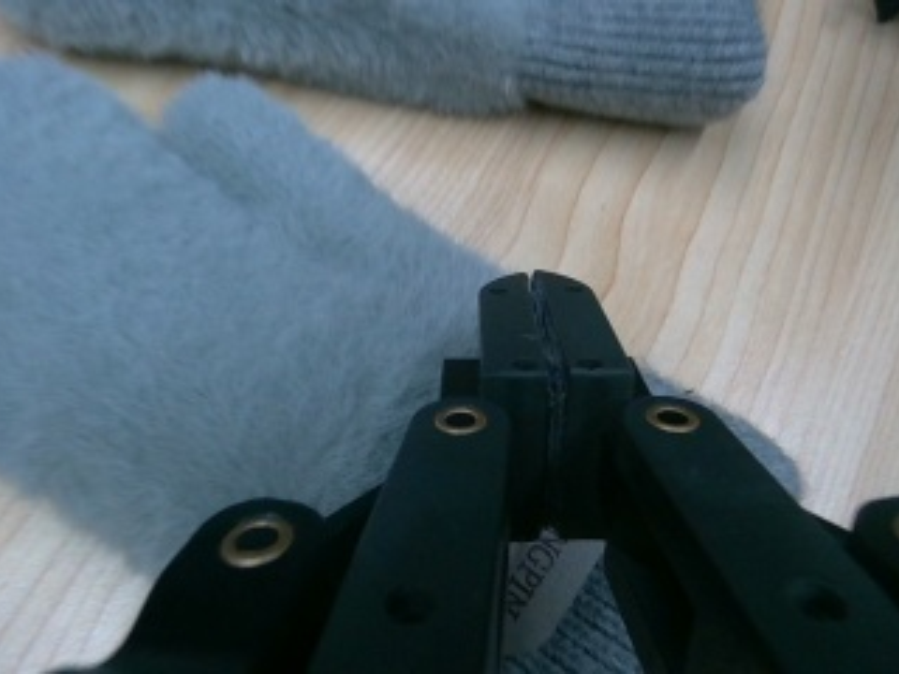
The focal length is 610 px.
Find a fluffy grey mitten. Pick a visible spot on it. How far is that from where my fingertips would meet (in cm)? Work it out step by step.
Where the fingertips would meet: at (543, 348), depth: about 11.2 cm
Fluffy grey mitten: at (184, 315), depth: about 13.1 cm
Forward = object depth - fingertip depth = 13.1 - 11.2 = 1.9 cm
Right of the fingertips: about -7.6 cm
Down from the fingertips: about -0.7 cm
Distance = sqrt(forward^2 + right^2 + down^2) = sqrt(1.9^2 + (-7.6)^2 + (-0.7)^2) = 7.9 cm
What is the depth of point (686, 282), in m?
0.157
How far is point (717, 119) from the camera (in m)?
0.171
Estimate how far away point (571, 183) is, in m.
0.169
